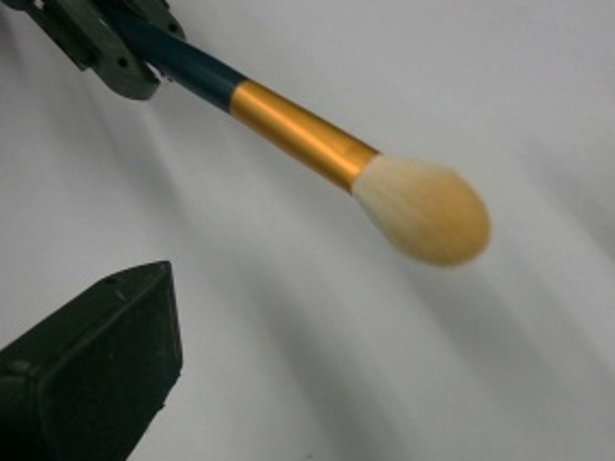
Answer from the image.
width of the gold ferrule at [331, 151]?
1.2cm
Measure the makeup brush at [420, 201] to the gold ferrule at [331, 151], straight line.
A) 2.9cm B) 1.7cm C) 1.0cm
A) 2.9cm
